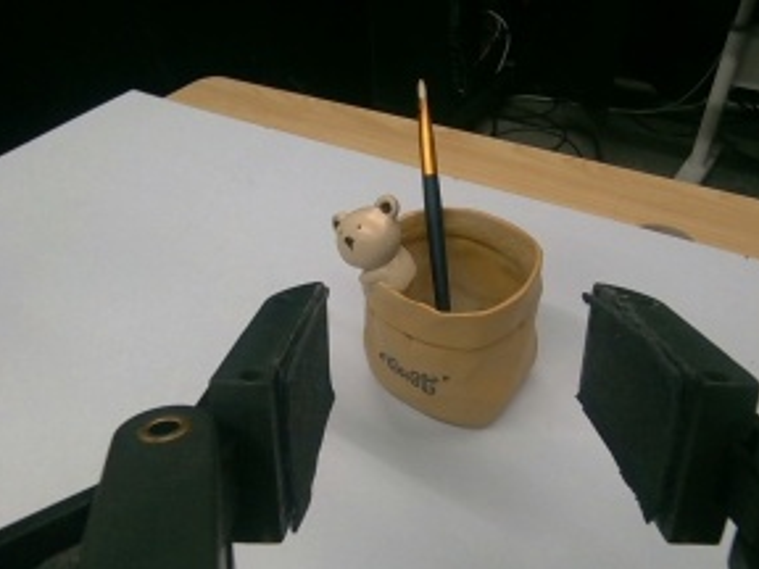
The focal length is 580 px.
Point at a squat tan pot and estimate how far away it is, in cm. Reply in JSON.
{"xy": [449, 359], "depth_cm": 23.7}
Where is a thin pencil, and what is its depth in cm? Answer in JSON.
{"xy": [430, 185], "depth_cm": 25.9}
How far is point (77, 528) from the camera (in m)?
0.07
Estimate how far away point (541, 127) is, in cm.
188.7
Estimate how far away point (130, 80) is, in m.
1.00
